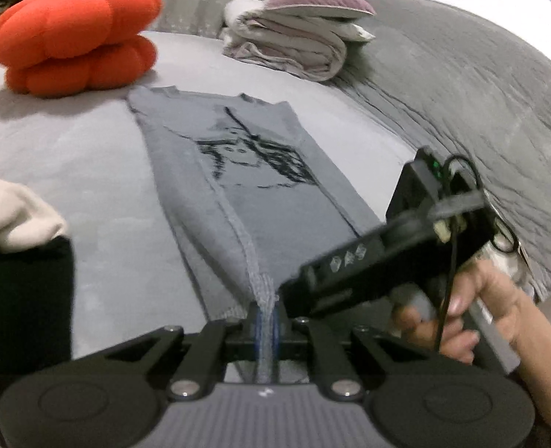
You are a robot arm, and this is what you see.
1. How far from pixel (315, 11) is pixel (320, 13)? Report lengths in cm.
2.8
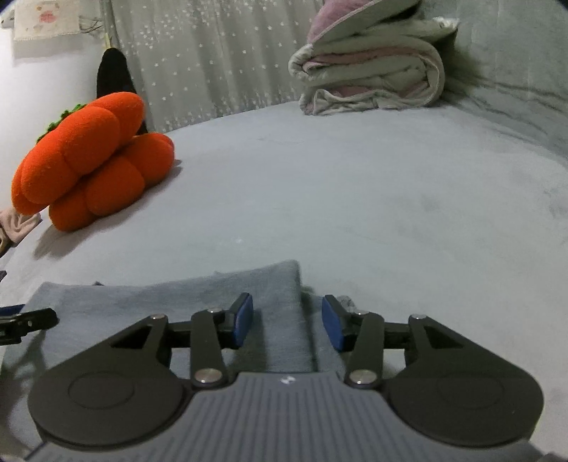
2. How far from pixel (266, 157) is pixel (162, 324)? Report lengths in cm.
41.1
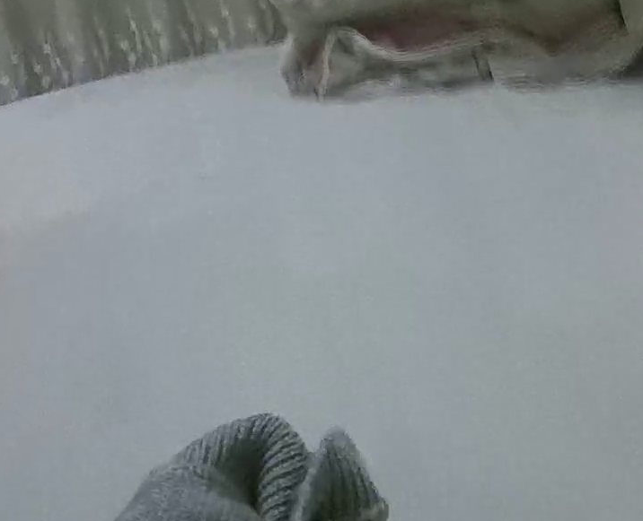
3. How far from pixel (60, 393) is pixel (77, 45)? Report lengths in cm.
174.1
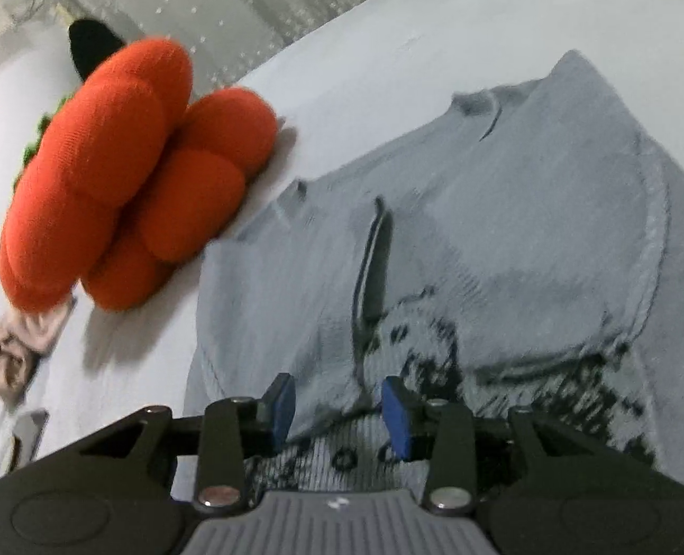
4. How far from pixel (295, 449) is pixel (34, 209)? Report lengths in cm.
26.6
